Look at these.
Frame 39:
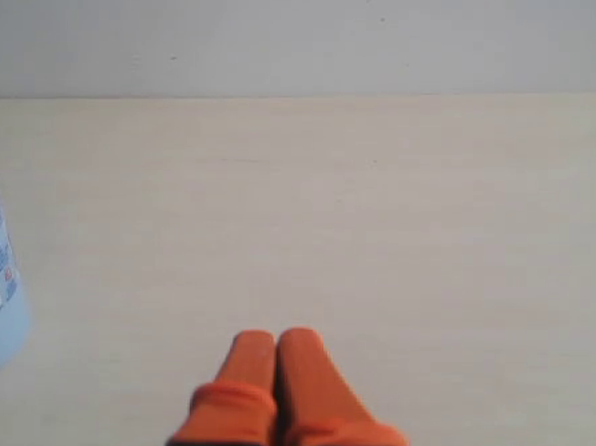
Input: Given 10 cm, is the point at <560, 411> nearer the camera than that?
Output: No.
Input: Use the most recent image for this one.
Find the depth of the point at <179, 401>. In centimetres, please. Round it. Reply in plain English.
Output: The camera is separated from the point at <179, 401> by 36 cm.
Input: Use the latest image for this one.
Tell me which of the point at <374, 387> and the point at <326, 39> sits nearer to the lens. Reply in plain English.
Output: In the depth comparison of the point at <374, 387> and the point at <326, 39>, the closer one is the point at <374, 387>.
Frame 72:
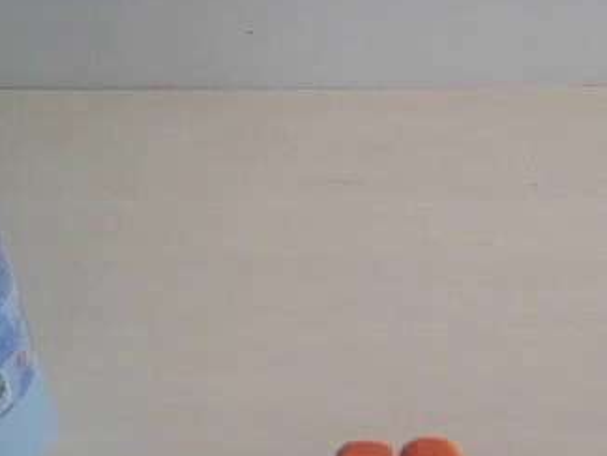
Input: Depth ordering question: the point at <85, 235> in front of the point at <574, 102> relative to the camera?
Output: Yes.
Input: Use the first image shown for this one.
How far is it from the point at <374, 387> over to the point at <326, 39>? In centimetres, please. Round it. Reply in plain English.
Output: The point at <326, 39> lies at a distance from the point at <374, 387> of about 40 cm.
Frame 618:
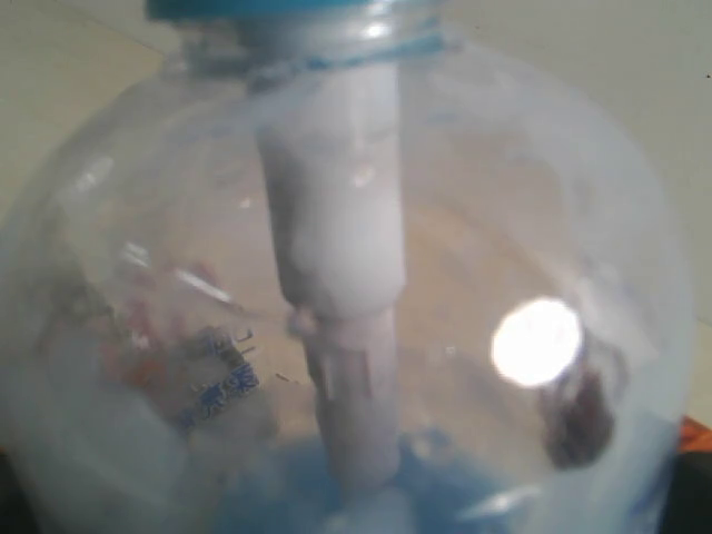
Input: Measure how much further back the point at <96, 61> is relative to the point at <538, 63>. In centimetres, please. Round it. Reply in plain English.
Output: The depth gap between the point at <538, 63> and the farther point at <96, 61> is 14 cm.
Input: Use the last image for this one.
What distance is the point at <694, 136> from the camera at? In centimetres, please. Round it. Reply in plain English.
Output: By my estimate, the point at <694, 136> is 39 cm from the camera.
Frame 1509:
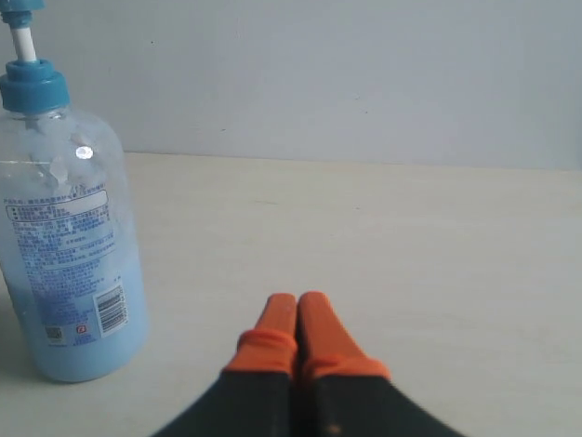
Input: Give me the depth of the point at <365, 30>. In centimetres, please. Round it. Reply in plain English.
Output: Seen from the camera, the point at <365, 30> lies at a depth of 60 cm.
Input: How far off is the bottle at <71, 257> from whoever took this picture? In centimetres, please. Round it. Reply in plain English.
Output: By my estimate, the bottle at <71, 257> is 29 cm from the camera.
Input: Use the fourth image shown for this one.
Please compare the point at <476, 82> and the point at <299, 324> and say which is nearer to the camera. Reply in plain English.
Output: When the point at <476, 82> and the point at <299, 324> are compared by distance to the camera, the closer is the point at <299, 324>.
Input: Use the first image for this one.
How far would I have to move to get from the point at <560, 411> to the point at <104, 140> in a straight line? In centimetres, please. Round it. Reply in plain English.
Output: From the point at <560, 411> to the point at <104, 140> it is 44 cm.
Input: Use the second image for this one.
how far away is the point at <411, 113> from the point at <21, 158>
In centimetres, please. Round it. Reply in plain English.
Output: The point at <21, 158> and the point at <411, 113> sit about 26 cm from each other.
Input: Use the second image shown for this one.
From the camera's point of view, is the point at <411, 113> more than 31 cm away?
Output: Yes.
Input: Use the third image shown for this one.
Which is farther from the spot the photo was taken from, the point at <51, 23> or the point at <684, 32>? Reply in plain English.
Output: Out of the point at <51, 23> and the point at <684, 32>, the one further from the camera is the point at <51, 23>.
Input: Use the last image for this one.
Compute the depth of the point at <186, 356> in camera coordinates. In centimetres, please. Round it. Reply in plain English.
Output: The point at <186, 356> lies at roughly 37 cm from the camera.
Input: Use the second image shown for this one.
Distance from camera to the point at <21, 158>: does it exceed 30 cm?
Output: Yes.
